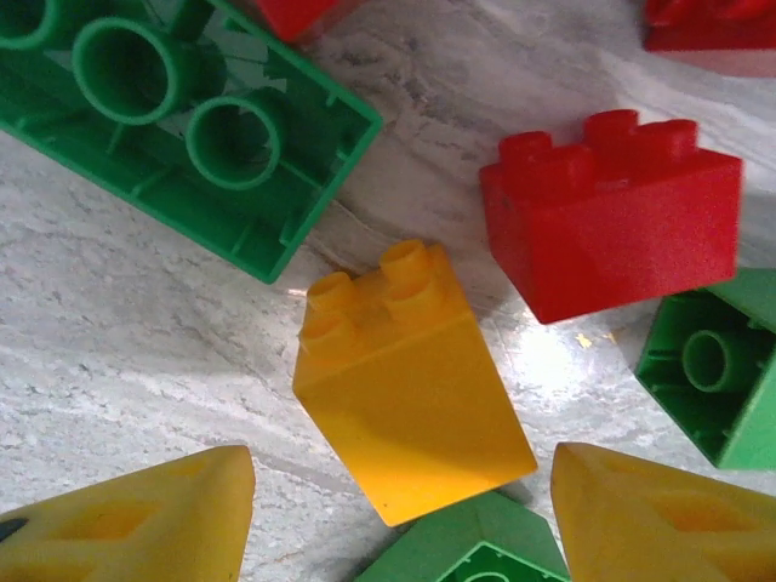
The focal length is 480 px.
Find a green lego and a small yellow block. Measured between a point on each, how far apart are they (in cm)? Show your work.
Green lego: pixel (171, 102), depth ≈ 6.4 cm
Small yellow block: pixel (397, 381), depth ≈ 7.7 cm
Difference across the image ≈ 5.1 cm
Depth difference = 7.7 − 6.4 = 1.3 cm
Distance = √(difference across the image² + depth difference²) = √(5.1² + 1.3²) = 5.3 cm
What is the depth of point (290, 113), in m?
0.085
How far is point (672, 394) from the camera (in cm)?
11.2
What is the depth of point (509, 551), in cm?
11.3
